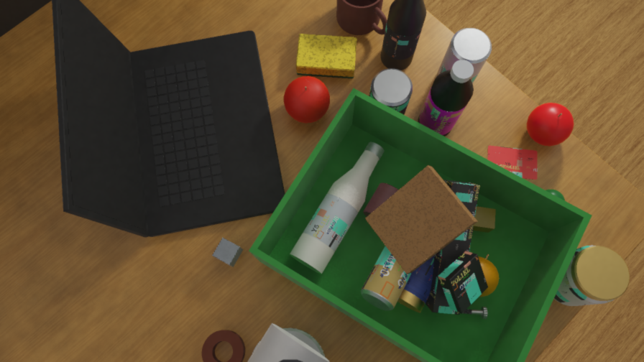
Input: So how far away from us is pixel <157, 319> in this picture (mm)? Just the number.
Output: 806
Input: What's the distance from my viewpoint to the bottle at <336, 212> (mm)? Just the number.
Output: 788
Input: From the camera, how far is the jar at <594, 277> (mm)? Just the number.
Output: 709
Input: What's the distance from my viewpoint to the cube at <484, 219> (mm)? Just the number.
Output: 809
